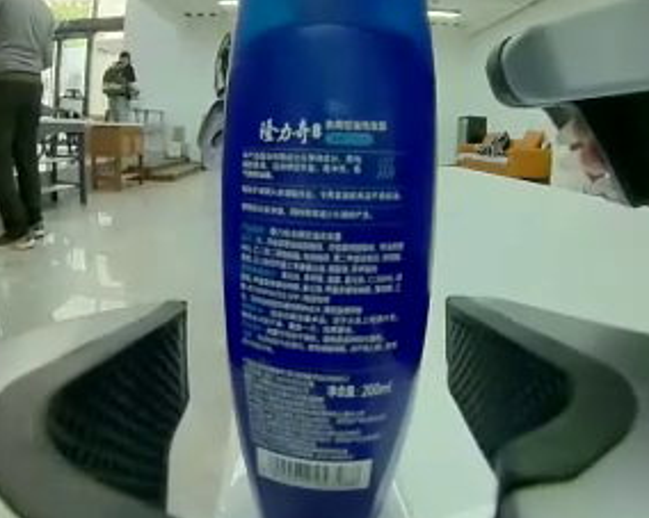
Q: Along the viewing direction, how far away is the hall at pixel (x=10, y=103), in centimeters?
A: 137.3
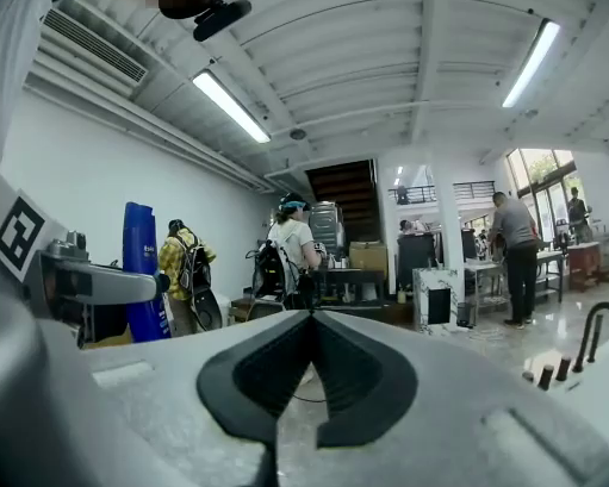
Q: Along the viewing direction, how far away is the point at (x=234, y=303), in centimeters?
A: 320.4
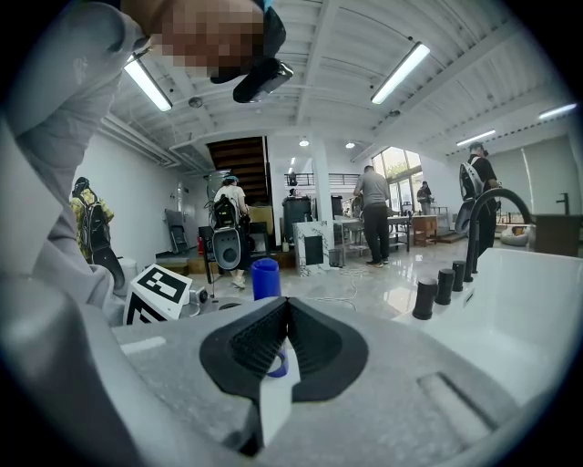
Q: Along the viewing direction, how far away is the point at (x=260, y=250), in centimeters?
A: 260.3
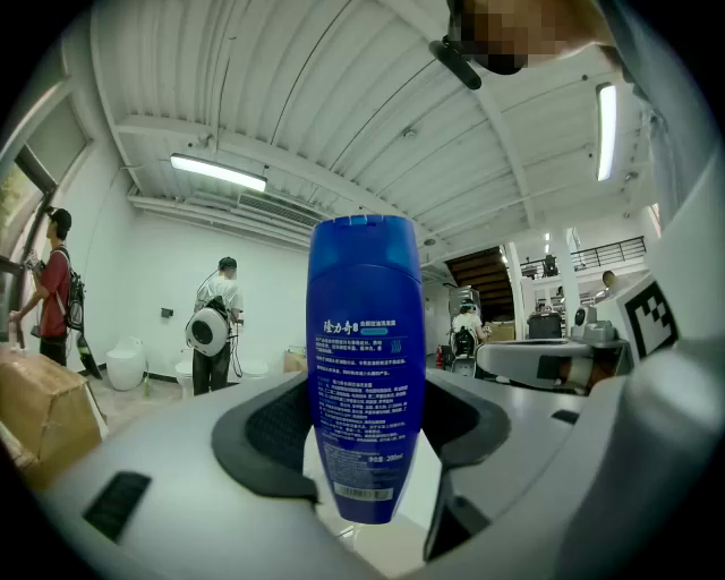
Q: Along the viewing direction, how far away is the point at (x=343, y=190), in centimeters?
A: 190.3
